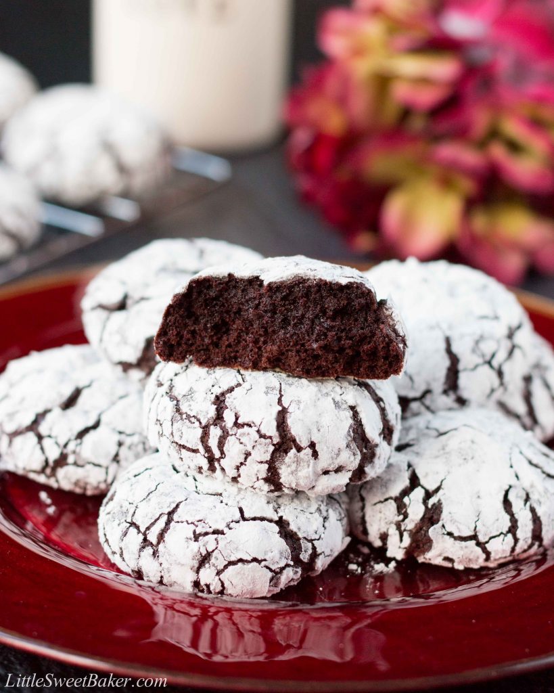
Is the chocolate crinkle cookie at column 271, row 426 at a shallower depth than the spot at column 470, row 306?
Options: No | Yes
Yes
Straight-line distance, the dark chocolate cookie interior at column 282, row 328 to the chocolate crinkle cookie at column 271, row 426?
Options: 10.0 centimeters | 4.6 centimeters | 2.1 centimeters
2.1 centimeters
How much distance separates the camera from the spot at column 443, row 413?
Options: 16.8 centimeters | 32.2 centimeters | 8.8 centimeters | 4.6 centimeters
32.2 centimeters
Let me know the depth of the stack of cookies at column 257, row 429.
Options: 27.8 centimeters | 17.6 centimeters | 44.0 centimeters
27.8 centimeters
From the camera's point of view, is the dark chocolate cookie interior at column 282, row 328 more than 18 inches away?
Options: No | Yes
No
